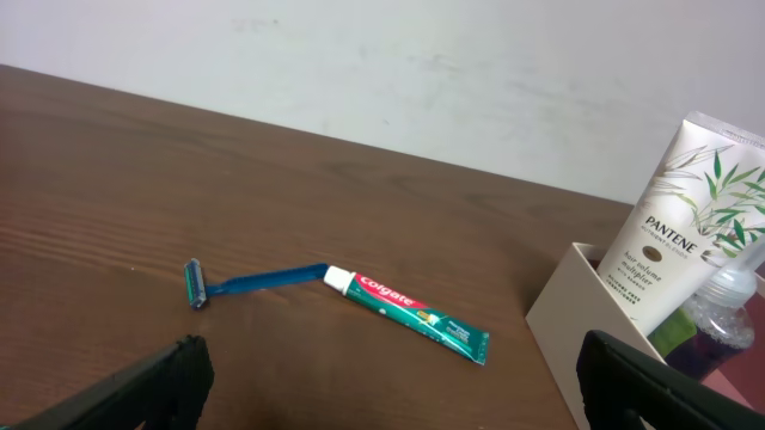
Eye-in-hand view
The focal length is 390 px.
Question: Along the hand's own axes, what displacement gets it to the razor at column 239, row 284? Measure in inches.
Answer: 4.7 inches to the left, 4.6 inches down, 7.4 inches forward.

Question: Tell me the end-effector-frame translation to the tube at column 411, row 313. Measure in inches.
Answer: 0.8 inches to the right, 5.4 inches down, 7.0 inches forward.

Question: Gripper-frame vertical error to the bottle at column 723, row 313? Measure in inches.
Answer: 3.8 inches down.

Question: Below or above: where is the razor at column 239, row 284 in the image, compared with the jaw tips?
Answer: Above.

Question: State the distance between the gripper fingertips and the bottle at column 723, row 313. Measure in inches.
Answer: 10.9 inches.

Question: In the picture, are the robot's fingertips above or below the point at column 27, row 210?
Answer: Below.

